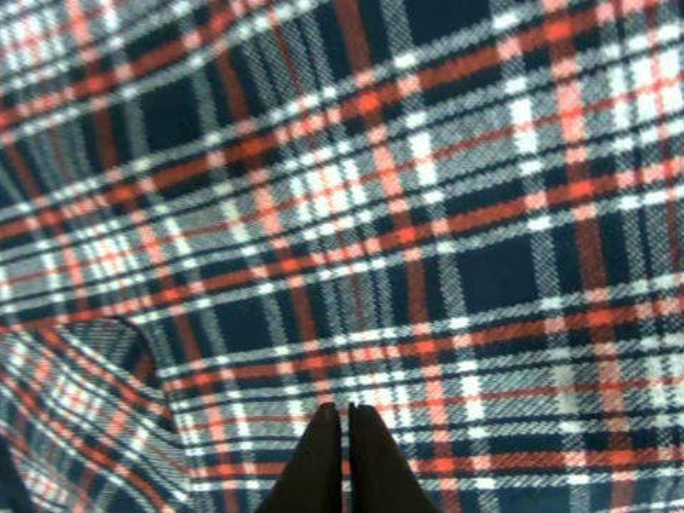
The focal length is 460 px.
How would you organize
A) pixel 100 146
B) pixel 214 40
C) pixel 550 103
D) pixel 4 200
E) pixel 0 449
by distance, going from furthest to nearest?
pixel 0 449, pixel 4 200, pixel 100 146, pixel 214 40, pixel 550 103

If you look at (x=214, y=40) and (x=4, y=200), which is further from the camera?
(x=4, y=200)

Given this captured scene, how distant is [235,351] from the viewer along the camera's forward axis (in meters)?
0.169

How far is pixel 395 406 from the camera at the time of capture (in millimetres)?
154

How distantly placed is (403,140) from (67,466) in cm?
21.7

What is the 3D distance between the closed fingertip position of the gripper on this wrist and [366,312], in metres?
0.055

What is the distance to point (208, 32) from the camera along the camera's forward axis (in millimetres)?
134

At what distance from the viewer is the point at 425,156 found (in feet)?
0.414

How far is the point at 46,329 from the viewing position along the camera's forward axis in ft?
0.638

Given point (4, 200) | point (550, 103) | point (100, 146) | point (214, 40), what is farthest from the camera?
point (4, 200)

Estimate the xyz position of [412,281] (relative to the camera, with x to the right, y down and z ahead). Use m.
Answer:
(0.021, 0.008, 0.139)

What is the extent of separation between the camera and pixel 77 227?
0.172 m

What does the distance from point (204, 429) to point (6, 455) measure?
0.124 m

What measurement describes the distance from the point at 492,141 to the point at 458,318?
0.052 metres

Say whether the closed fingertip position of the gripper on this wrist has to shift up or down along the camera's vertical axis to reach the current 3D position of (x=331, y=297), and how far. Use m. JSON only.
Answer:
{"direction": "up", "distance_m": 0.021}

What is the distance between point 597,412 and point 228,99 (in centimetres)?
14.3

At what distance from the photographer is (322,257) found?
0.146 m

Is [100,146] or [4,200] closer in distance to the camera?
[100,146]

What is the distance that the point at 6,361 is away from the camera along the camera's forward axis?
209mm

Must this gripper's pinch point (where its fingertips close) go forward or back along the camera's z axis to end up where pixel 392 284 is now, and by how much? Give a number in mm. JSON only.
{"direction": "forward", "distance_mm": 47}

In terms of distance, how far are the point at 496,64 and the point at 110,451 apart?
216 millimetres

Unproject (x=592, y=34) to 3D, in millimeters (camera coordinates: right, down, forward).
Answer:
(59, -52, 106)

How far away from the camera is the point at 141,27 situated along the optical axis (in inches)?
5.51

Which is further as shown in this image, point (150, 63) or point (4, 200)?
point (4, 200)

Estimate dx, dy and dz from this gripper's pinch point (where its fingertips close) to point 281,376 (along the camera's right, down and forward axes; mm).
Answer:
(-24, 8, 71)

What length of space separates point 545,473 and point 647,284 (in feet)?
0.221

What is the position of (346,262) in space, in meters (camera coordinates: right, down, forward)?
(0.002, 0.002, 0.144)
